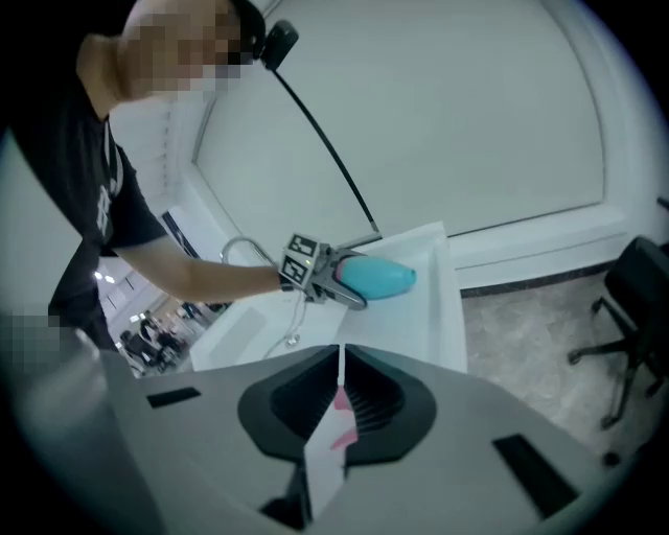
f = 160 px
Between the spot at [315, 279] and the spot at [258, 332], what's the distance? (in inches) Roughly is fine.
About 23 in.
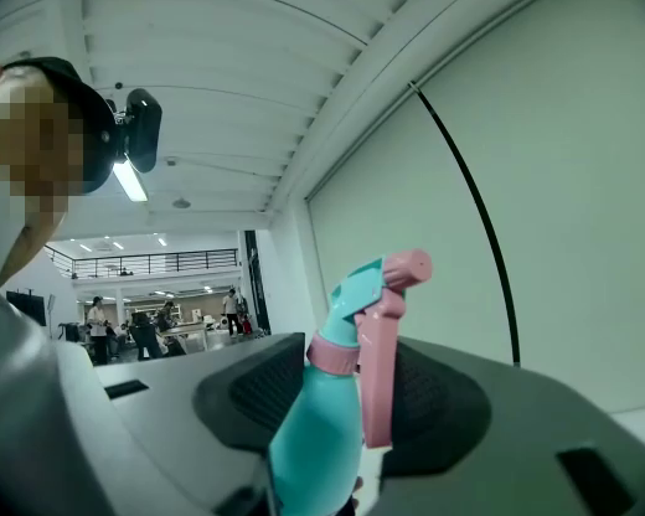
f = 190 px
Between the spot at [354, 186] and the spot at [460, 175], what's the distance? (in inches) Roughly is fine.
About 38 in.
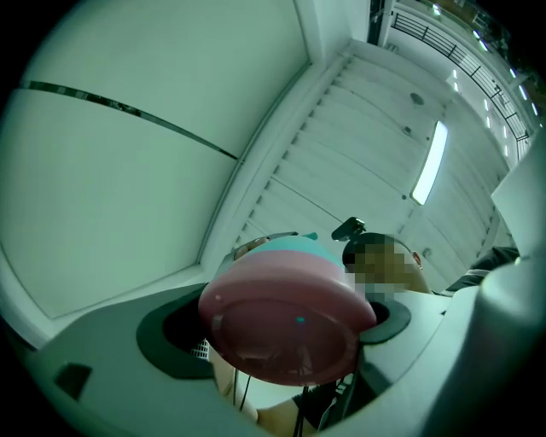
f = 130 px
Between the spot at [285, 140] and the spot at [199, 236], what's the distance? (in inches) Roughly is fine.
About 70 in.
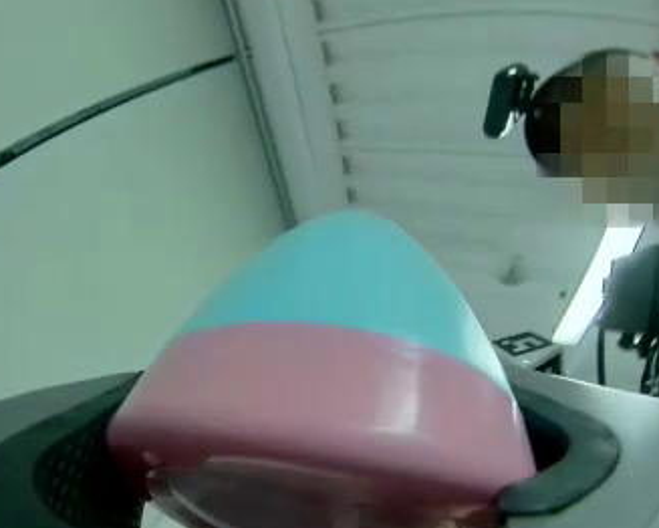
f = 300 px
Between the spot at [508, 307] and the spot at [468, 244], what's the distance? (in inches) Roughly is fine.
About 28 in.
